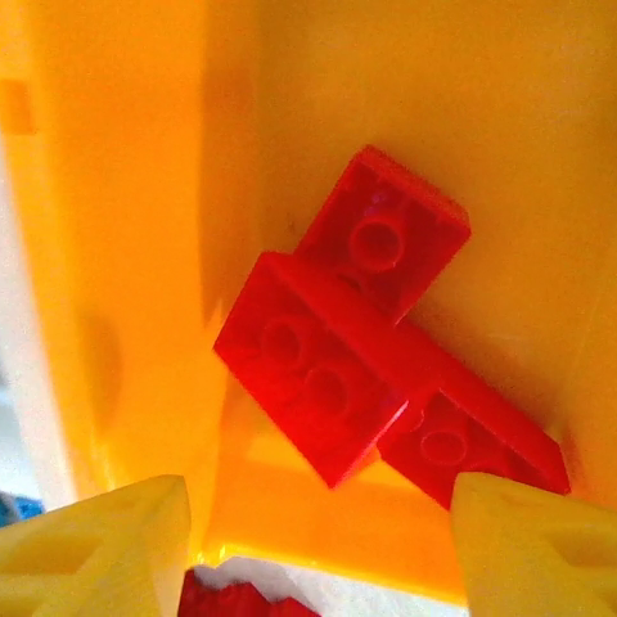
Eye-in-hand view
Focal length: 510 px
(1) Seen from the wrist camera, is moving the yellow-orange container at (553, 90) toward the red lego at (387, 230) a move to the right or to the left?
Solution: left
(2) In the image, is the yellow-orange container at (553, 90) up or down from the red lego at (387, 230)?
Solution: up
